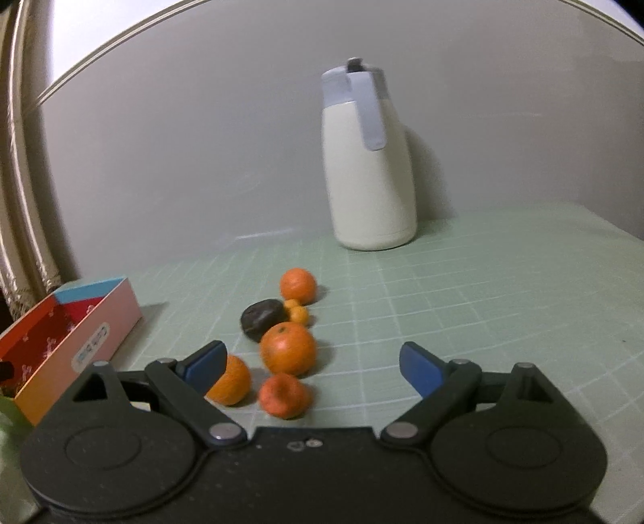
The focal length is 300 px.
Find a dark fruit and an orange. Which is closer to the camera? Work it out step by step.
Dark fruit: at (262, 315), depth ≈ 26.0 cm
Orange: at (287, 348), depth ≈ 20.7 cm
Comparison: 20.7 < 26.0
Answer: orange
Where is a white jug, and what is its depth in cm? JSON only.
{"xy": [367, 164], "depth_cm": 37.5}
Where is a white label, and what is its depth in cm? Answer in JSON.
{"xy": [90, 348], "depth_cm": 24.0}
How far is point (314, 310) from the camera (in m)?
0.31
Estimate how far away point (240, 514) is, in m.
0.04
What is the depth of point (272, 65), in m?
0.45
